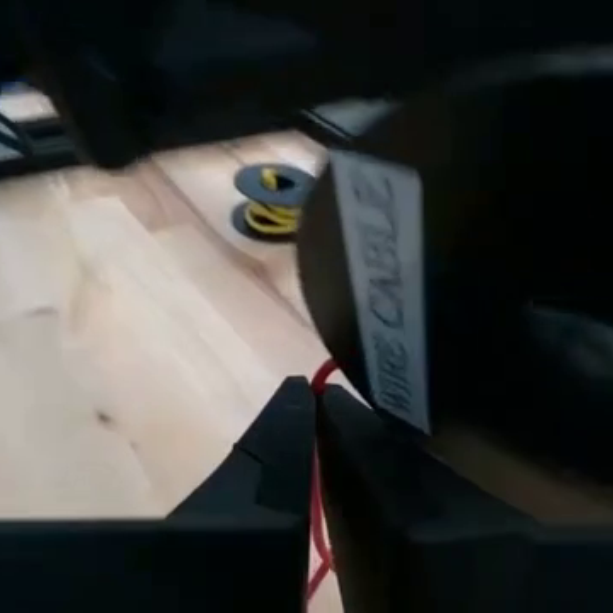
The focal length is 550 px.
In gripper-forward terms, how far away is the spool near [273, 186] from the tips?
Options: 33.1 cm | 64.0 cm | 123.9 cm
33.1 cm

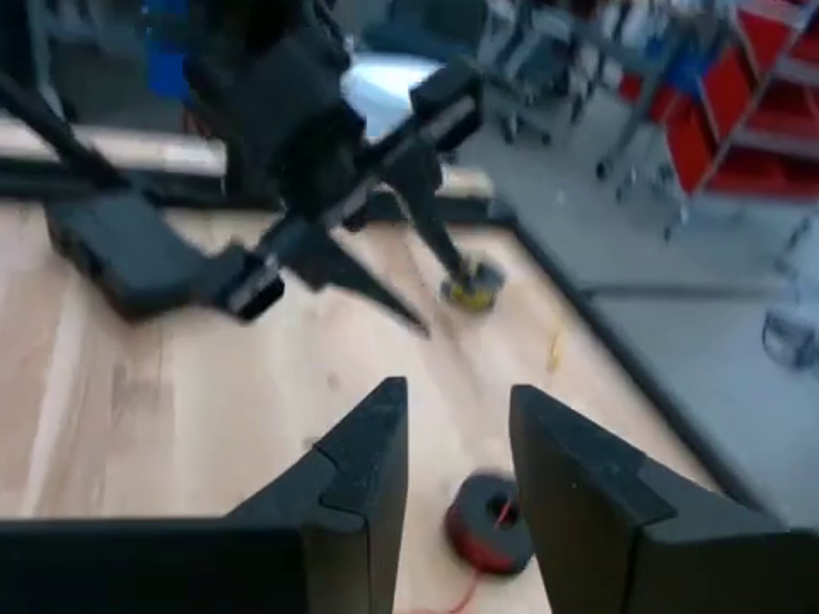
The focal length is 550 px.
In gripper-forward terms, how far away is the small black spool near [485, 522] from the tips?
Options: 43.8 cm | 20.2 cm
20.2 cm

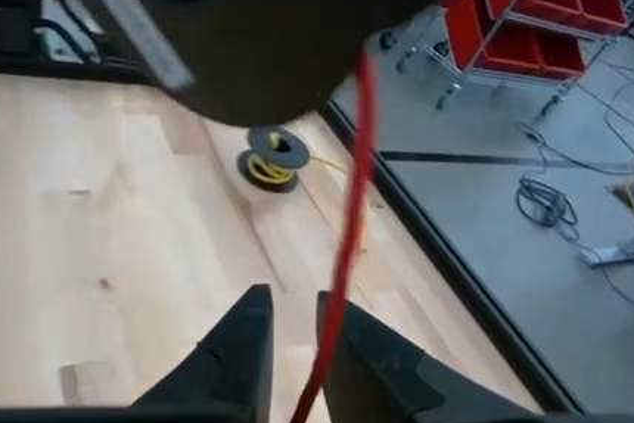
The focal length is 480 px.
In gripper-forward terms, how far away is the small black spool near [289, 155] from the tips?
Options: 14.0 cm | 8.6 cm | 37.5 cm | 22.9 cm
37.5 cm

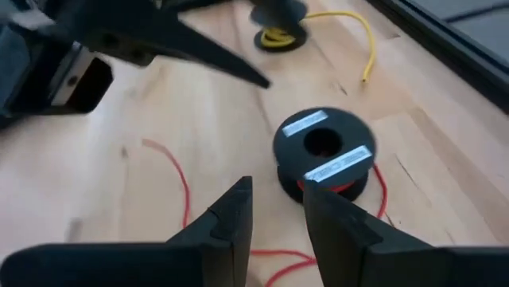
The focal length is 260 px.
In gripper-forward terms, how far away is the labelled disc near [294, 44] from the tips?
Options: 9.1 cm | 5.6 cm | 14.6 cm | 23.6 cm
23.6 cm

